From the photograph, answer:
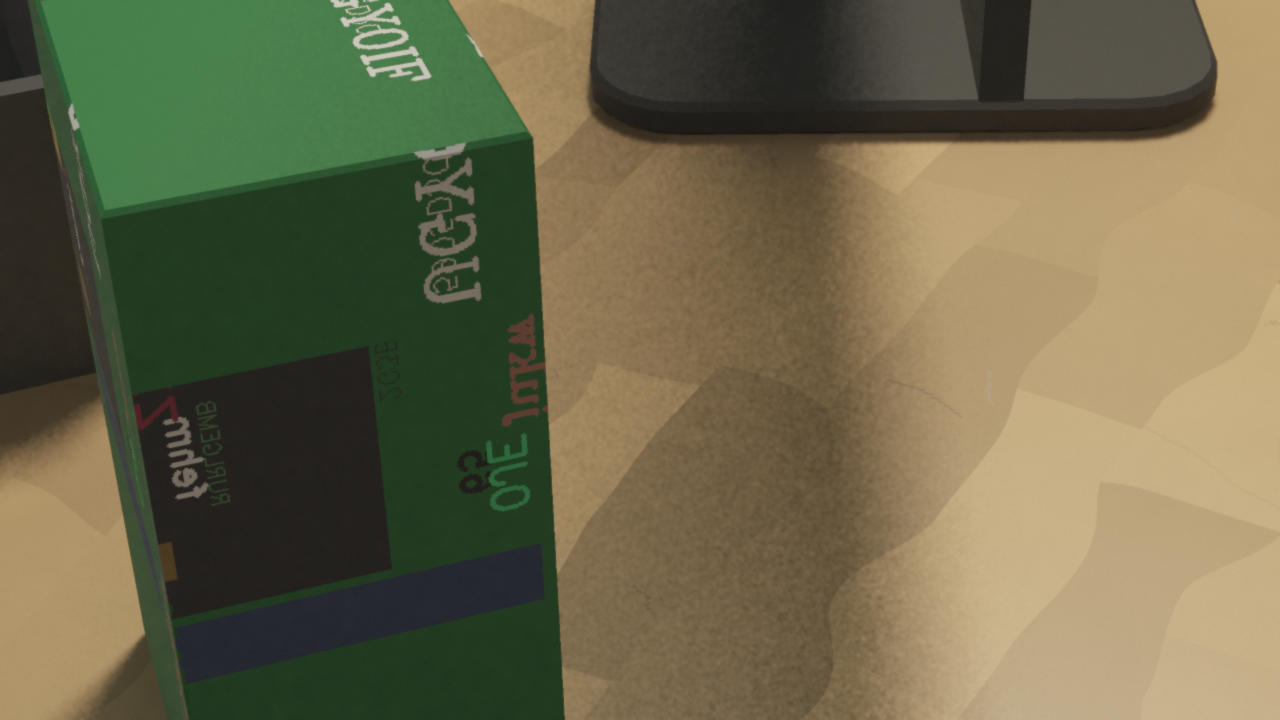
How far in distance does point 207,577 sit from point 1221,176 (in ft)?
1.126

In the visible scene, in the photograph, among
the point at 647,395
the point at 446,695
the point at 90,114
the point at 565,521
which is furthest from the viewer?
the point at 647,395

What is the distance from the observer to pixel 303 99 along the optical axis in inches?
14.05

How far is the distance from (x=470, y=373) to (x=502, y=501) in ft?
0.085

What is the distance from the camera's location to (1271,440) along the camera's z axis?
0.535 m

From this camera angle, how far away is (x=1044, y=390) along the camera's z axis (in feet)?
1.812

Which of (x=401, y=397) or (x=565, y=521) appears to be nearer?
(x=401, y=397)

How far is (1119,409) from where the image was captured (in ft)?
1.791

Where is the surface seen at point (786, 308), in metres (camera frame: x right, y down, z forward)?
(0.035, -0.012, 0.582)

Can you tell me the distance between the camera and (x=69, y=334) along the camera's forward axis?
55.8cm

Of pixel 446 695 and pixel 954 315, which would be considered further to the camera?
pixel 954 315

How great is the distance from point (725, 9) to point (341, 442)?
0.347m

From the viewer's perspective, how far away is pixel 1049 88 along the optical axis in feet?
2.120

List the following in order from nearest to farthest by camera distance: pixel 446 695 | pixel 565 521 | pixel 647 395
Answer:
pixel 446 695 → pixel 565 521 → pixel 647 395

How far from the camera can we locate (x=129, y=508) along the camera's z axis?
0.438 metres

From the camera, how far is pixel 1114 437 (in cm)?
53.8

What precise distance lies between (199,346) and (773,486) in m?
0.202

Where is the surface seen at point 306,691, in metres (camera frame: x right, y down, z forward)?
(-0.053, 0.053, 0.391)

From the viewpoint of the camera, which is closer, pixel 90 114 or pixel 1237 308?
pixel 90 114

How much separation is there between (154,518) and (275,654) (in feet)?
0.115

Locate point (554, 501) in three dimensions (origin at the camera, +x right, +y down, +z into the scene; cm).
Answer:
(-1.8, 3.0, 52.3)

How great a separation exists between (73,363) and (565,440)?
0.117m

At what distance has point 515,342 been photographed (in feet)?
1.203
